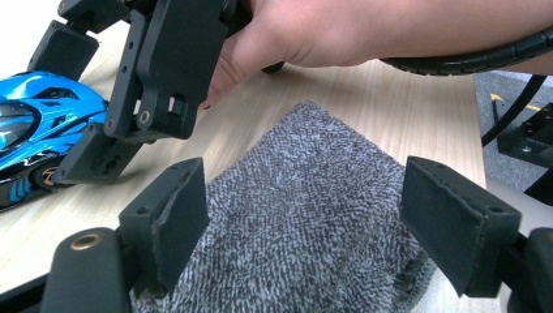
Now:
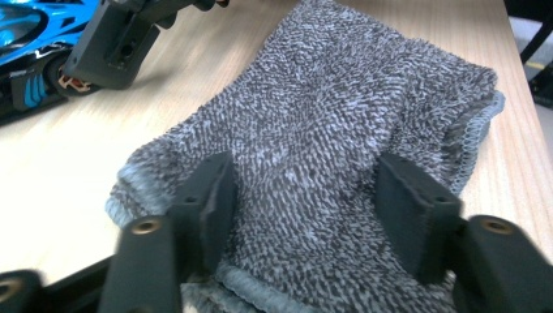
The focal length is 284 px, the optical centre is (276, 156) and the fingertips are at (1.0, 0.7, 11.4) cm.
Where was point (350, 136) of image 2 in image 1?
[308, 251]
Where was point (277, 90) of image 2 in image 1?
[254, 190]
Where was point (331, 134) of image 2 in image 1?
[291, 250]
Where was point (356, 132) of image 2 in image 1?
[314, 248]
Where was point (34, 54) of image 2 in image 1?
[23, 162]
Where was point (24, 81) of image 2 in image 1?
[9, 185]
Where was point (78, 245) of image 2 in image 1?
out of view
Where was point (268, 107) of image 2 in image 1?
[240, 204]
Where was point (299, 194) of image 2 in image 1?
[257, 306]
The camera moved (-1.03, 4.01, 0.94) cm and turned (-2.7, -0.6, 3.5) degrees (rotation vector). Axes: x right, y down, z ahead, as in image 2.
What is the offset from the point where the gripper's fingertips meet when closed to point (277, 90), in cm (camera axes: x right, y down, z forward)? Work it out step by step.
In image 1: (254, 190)
Lens distortion: small
Corrected for the turn = (254, 190) rotated by (2.7, 0.6, -3.5) degrees = (259, 178)
Parallax in y = 178 − 90 = 88 px
Pixels from centre = 178 − 156 = 22 px
Depth = (focal length × move down − pixels from centre × move ahead) / parallax = (284 × 4.01 − 22 × 0.94) / 88 = (1138.84 − 20.68) / 88 = 1118.16 / 88 = 12.7 cm
Right of the camera = (x − centre x) × depth / focal length = (277 − 276) × 12.7 / 284 = 0.0 cm
Down from the camera = (y − centre y) × depth / focal length = (90 − 156) × 12.7 / 284 = -3.0 cm
Offset = (right, down, depth) − fingertips = (0.0, -3.0, 12.7) − (1.0, 0.7, 11.4) = (-1.0, -3.7, 1.3) cm
Would closing now pinch that exact spot? no
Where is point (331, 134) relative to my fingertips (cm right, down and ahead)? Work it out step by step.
In image 1: (291, 250)
Lens distortion: small
Corrected for the turn = (291, 250) rotated by (2.7, 0.6, -3.5) degrees = (299, 234)
Parallax in y = 234 − 134 = 100 px
Pixels from centre = 234 − 156 = 78 px
Depth = (focal length × move down − pixels from centre × move ahead) / parallax = (284 × 4.01 − 78 × 0.94) / 100 = (1138.84 − 73.32) / 100 = 1065.52 / 100 = 10.7 cm
Right of the camera = (x − centre x) × depth / focal length = (331 − 276) × 10.7 / 284 = 2.1 cm
Down from the camera = (y − centre y) × depth / focal length = (134 − 156) × 10.7 / 284 = -0.8 cm
Offset = (right, down, depth) − fingertips = (2.1, -0.8, 10.7) − (1.0, 0.7, 11.4) = (1.1, -1.5, -0.7) cm
Would closing now pinch that exact spot? maybe
